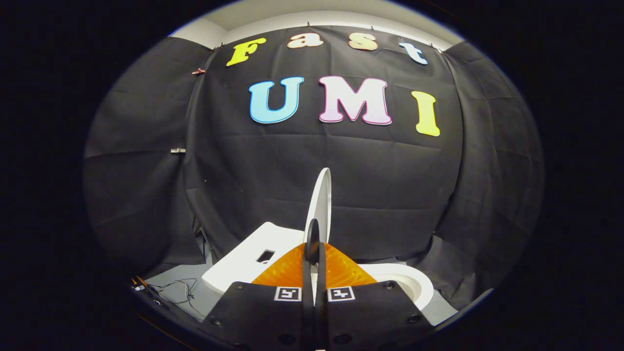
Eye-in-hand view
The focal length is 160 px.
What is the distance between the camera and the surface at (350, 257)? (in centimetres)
84.0 cm
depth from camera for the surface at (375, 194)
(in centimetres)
72.2 cm
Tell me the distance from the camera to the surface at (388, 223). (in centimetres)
75.5 cm
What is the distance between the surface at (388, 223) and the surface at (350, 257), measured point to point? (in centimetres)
32.7 cm
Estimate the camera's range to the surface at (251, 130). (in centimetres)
73.5 cm
